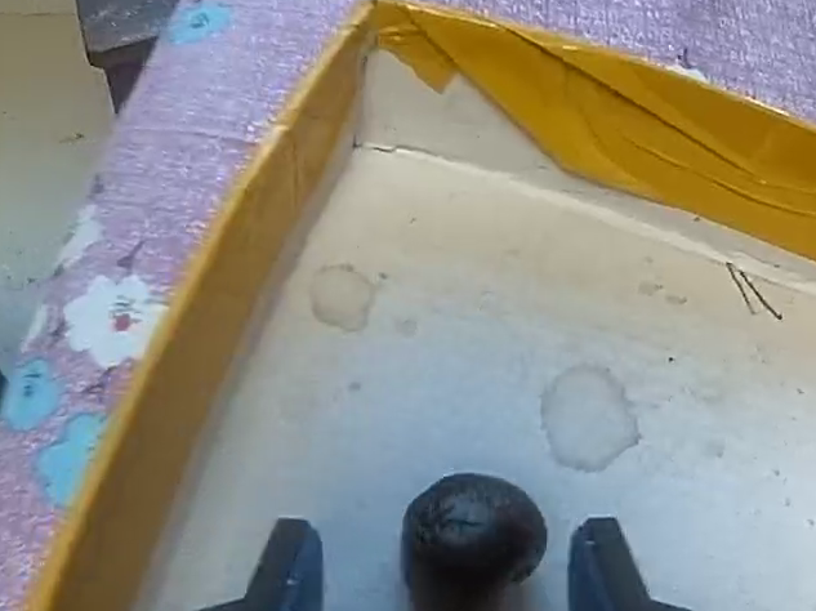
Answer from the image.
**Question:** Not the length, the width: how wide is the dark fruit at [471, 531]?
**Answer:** roughly 2.5 cm

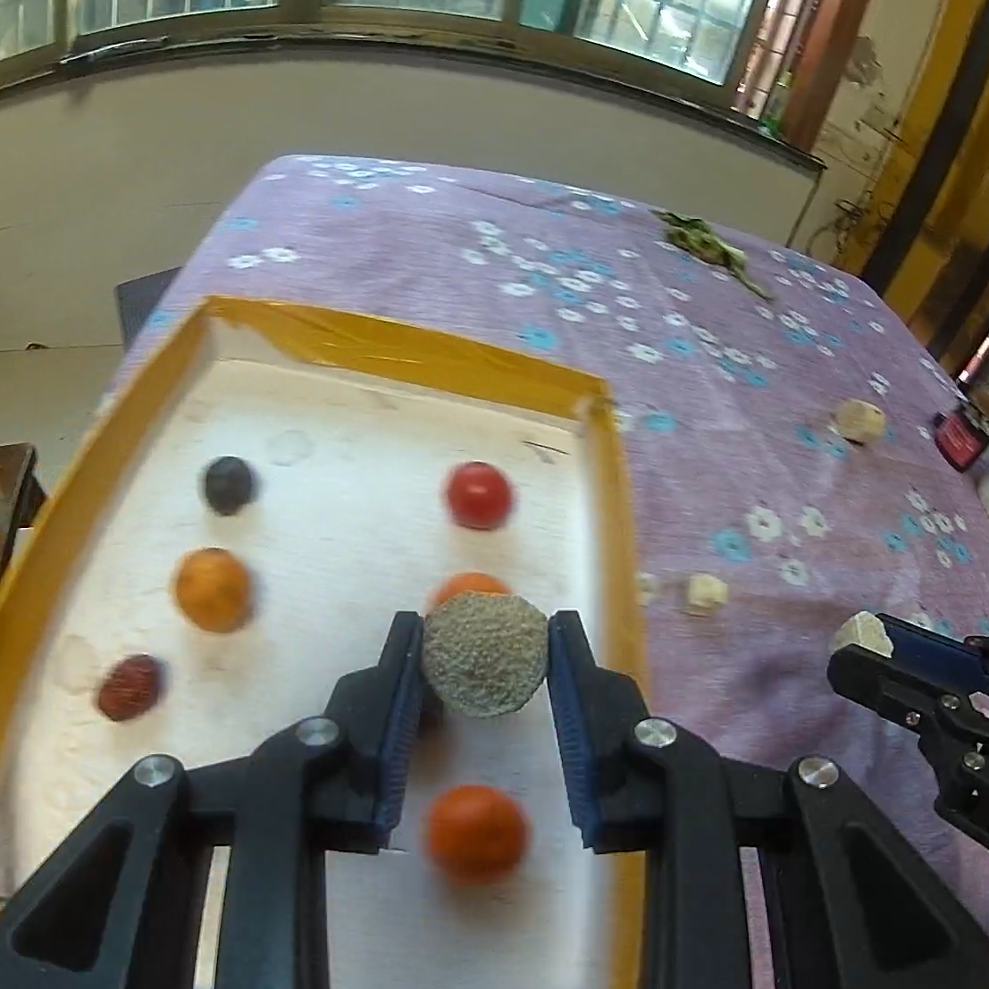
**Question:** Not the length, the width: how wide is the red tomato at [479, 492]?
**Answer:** roughly 3.0 cm

